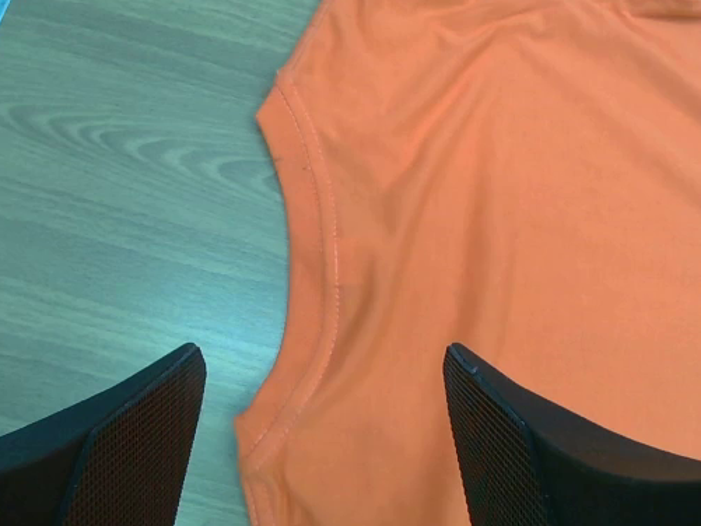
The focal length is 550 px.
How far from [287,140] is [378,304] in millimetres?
107

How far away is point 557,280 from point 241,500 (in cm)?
21.1

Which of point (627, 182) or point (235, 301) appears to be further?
point (627, 182)

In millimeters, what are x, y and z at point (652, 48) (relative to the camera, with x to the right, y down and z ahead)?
(199, -141, 366)

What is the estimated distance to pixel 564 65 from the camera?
0.354m

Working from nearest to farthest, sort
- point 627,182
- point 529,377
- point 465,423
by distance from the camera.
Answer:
point 465,423 → point 529,377 → point 627,182

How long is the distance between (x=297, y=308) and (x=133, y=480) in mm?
197

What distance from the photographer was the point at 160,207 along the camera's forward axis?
296mm

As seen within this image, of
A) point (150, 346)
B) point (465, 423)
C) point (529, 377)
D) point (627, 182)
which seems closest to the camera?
point (465, 423)

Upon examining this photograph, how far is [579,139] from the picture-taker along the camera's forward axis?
0.342 metres

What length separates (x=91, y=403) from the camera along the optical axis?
0.099 meters

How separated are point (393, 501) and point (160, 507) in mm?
189

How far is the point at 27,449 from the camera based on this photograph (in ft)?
0.249

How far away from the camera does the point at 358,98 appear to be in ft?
1.072

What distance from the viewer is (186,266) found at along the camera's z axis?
29.1 centimetres

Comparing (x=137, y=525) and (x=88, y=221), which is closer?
(x=137, y=525)

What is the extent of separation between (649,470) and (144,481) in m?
0.086

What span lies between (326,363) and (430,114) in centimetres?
16.0

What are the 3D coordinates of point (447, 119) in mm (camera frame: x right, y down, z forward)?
(57, -85, 332)

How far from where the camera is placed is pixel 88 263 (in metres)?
0.284

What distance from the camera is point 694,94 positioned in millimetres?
362

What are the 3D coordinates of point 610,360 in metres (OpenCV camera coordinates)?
(0.149, 0.056, 0.310)
